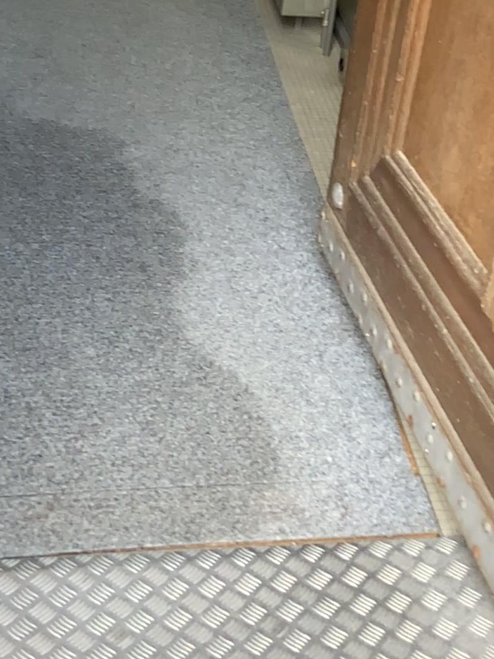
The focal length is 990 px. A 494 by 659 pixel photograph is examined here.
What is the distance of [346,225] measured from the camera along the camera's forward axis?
225 centimetres

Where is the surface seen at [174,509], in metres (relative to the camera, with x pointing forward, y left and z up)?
(1.85, 0.13, -0.33)

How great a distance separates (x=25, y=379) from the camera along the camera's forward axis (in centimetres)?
209

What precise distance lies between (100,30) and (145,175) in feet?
3.27

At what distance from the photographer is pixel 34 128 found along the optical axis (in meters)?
2.89

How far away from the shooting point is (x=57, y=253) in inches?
95.7

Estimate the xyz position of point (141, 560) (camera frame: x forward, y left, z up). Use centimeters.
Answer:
(175, 18, -40)

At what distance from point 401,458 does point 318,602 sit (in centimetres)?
39

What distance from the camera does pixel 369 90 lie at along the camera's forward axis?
2.00m

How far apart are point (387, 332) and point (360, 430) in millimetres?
207

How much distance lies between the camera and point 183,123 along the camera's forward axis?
2.99 m

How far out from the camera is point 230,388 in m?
2.12

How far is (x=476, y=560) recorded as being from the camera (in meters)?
1.74

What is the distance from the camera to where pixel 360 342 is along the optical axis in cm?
224

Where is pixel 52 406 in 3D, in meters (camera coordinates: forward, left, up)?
(2.03, 0.39, -0.16)
